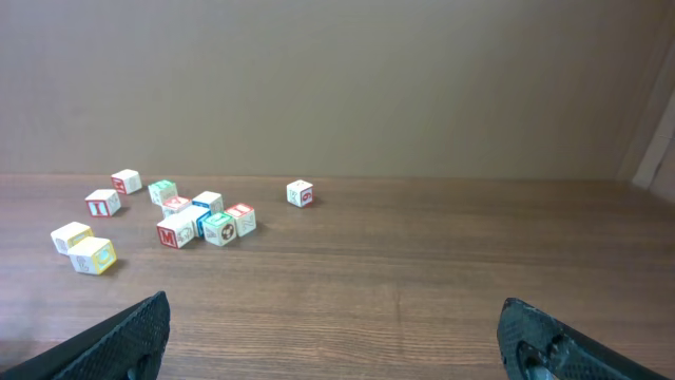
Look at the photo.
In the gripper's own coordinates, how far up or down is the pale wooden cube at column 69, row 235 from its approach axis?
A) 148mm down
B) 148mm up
A) 148mm down
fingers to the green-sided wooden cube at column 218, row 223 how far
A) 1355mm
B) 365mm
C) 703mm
B) 365mm
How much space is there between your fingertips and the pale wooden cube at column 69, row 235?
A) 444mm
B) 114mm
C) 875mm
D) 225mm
A) 444mm
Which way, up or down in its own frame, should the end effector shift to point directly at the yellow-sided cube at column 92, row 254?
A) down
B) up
A) down
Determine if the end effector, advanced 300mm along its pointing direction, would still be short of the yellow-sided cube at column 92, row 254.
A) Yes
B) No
B) No
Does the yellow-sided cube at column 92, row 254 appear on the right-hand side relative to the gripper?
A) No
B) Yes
A) No
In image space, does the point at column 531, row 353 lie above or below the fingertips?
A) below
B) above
A) below
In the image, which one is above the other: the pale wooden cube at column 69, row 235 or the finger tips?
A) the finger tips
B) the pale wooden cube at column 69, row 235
B) the pale wooden cube at column 69, row 235
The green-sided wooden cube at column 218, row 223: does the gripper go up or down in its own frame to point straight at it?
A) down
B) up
A) down
